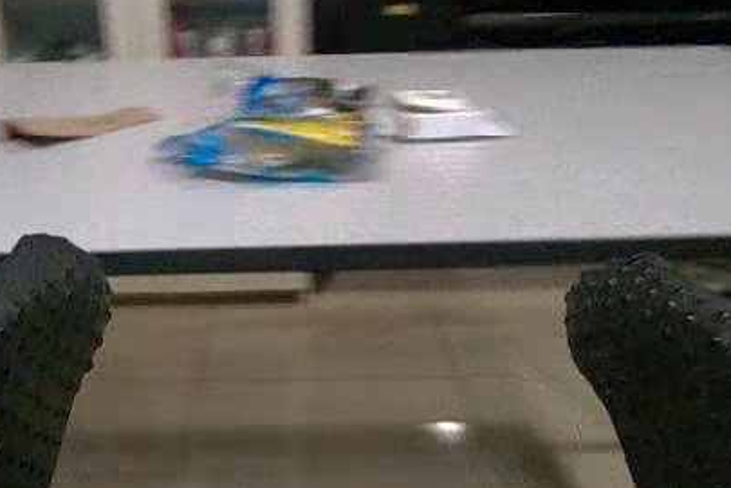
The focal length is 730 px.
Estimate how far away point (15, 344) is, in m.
0.073
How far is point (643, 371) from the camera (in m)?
0.085
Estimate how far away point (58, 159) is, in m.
0.591
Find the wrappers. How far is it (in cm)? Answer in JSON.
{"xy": [273, 138], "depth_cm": 53.0}
